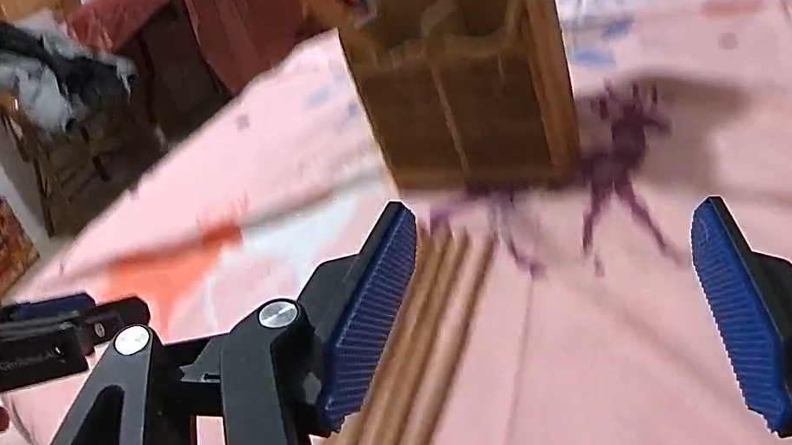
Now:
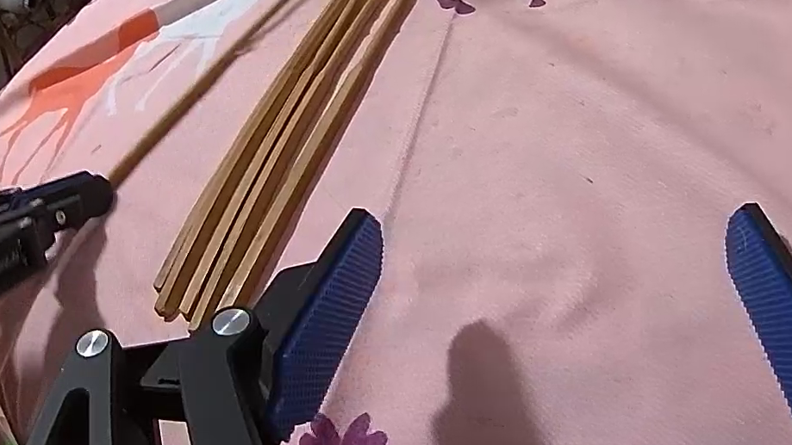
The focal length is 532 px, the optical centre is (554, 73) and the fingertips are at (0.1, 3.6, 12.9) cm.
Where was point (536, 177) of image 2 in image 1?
[614, 425]
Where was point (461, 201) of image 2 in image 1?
[559, 442]
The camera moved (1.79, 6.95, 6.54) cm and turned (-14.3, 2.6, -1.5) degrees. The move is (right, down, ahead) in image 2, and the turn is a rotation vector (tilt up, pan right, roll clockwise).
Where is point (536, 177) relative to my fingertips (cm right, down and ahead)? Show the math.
Same point in image 1: (614, 425)
Lens distortion: too large to triangulate
Estimated depth ≈ 16.1 cm
Right of the camera = (x - centre x) · depth / focal length = (536 - 554) · 16.1 / 532 = -0.5 cm
Down from the camera = (y - centre y) · depth / focal length = (177 - 73) · 16.1 / 532 = 3.1 cm
From the fingertips = (right, down, depth) - fingertips = (-0.5, 3.1, 16.1) - (0.1, 3.6, 12.9) = (-0.6, -0.5, 3.2) cm
Between the fingers? no
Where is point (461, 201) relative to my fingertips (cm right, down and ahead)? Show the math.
Same point in image 1: (559, 442)
Lens distortion: too large to triangulate
Estimated depth ≈ 15.8 cm
Right of the camera ≈ -2.9 cm
Down from the camera ≈ 3.9 cm
From the fingertips = (right, down, depth) - fingertips = (-2.9, 3.9, 15.8) - (0.1, 3.6, 12.9) = (-3.0, 0.3, 2.9) cm
Between the fingers? no
